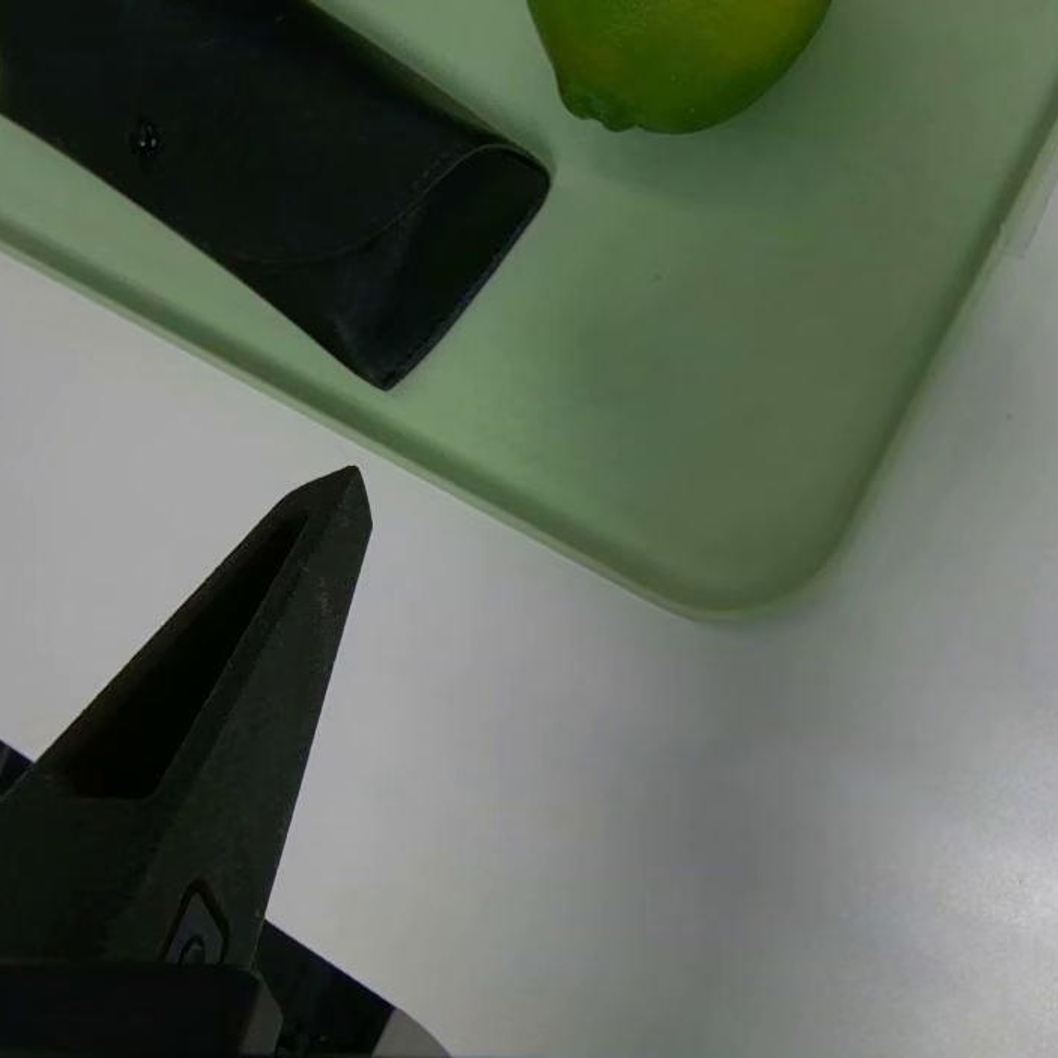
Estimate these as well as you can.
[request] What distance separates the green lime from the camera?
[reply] 19.9 centimeters.
